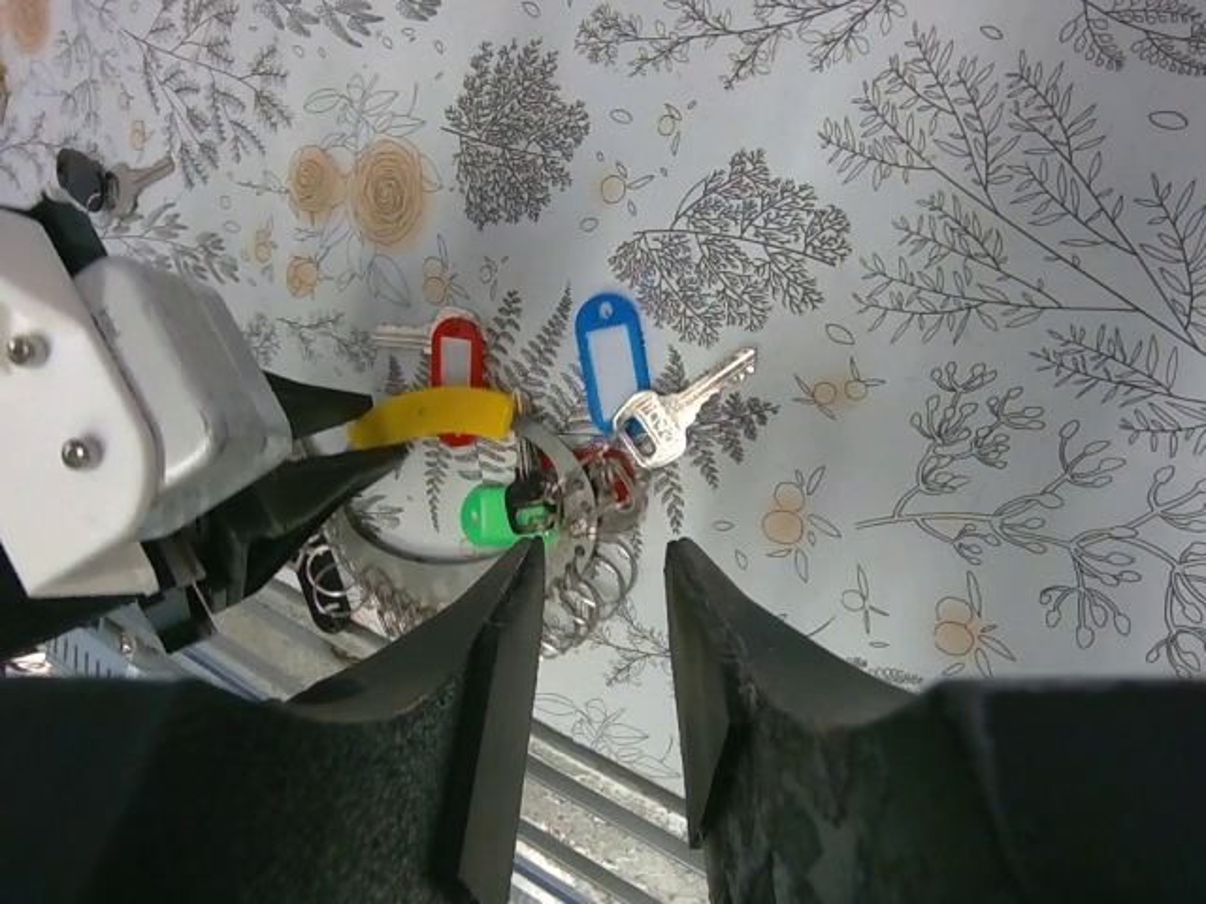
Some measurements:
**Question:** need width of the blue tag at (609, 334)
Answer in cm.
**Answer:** Somewhere near 2.2 cm.

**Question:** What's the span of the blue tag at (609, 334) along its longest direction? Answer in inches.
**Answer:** 1.5 in or so.

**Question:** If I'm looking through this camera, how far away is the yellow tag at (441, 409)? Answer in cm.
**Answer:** I'd say 26.9 cm.

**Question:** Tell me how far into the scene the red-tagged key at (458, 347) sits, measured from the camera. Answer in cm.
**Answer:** Approximately 27.3 cm.

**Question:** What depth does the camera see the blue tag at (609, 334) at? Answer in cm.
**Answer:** Its depth is about 24.8 cm.

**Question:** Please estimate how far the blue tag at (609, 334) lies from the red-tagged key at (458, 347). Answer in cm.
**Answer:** It's about 6.1 cm.

